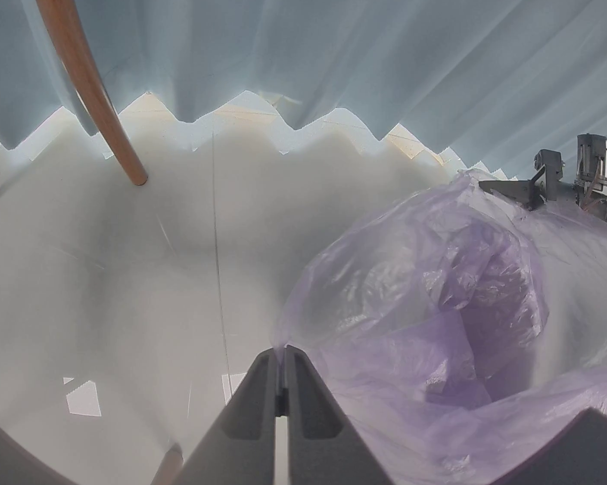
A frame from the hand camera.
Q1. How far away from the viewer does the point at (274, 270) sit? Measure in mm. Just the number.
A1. 332

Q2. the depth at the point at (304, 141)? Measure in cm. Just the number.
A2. 43.7

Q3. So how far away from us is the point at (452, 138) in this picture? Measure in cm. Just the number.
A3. 49.5

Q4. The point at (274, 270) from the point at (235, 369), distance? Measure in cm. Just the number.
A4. 15.2

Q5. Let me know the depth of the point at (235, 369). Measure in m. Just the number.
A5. 0.265

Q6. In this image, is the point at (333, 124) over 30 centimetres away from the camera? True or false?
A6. true

